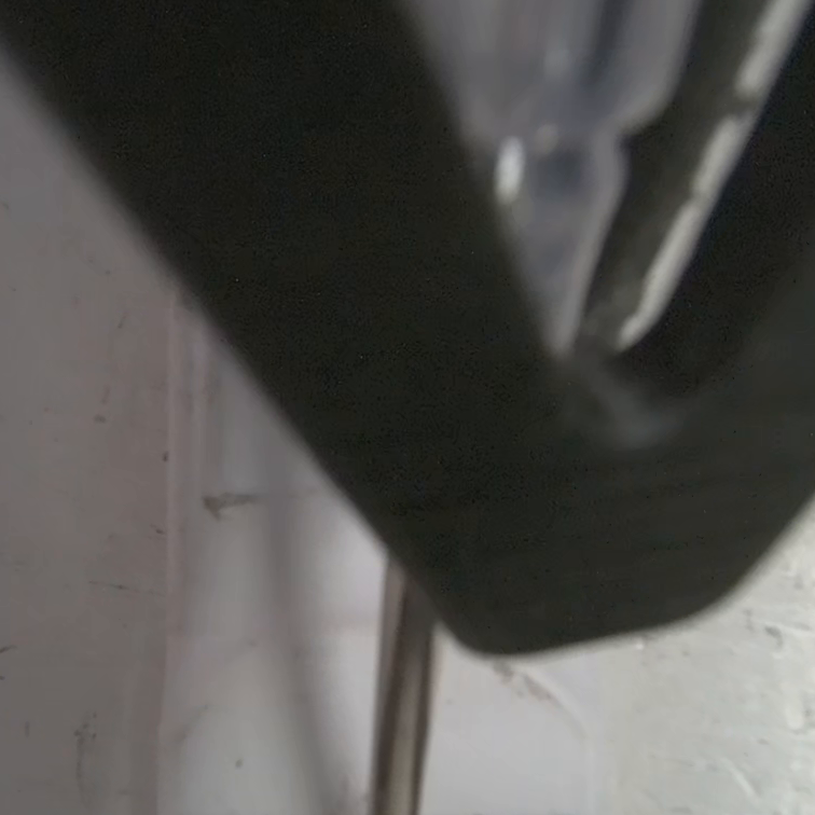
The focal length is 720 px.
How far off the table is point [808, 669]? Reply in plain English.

Its height is 0.0 centimetres.

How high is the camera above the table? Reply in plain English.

The camera is at 10.8 centimetres.

